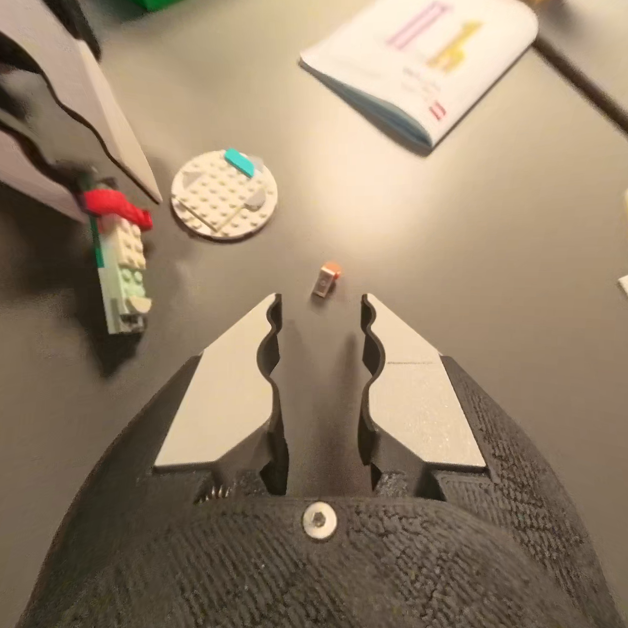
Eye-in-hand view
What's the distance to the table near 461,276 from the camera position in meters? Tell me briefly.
The z-distance from the camera to the table near 461,276 is 0.178 m.
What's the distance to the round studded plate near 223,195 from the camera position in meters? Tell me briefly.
The z-distance from the camera to the round studded plate near 223,195 is 0.176 m.
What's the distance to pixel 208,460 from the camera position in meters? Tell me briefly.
The z-distance from the camera to pixel 208,460 is 0.063 m.
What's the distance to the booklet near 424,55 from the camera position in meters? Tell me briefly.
The z-distance from the camera to the booklet near 424,55 is 0.223 m.
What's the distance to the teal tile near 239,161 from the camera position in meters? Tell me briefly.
The z-distance from the camera to the teal tile near 239,161 is 0.183 m.
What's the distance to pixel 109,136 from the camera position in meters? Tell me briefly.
The z-distance from the camera to pixel 109,136 is 0.136 m.
